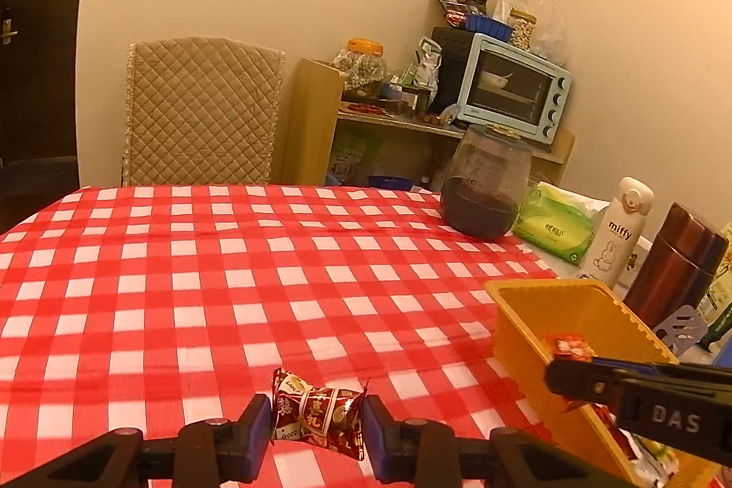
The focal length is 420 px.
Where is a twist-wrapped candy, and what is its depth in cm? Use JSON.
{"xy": [317, 416], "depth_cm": 14.9}
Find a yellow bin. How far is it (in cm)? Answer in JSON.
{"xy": [537, 311], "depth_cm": 38.9}
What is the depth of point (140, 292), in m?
0.369
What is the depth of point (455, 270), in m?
0.500
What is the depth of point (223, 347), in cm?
33.1
